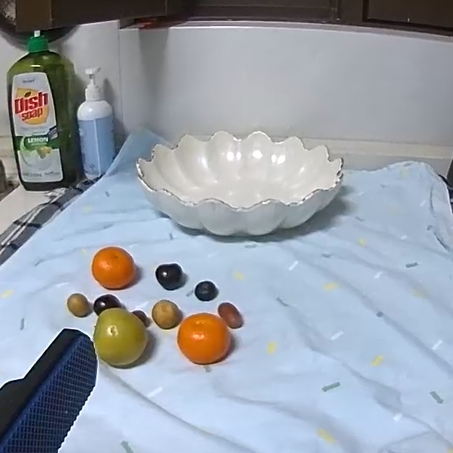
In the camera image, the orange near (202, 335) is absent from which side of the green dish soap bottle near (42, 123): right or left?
left
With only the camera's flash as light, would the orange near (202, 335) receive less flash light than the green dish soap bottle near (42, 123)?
no
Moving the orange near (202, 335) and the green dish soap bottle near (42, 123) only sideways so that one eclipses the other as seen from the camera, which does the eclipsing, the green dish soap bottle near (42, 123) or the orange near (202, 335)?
the orange
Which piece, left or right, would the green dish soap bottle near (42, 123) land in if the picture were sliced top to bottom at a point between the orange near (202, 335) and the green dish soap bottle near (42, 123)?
left
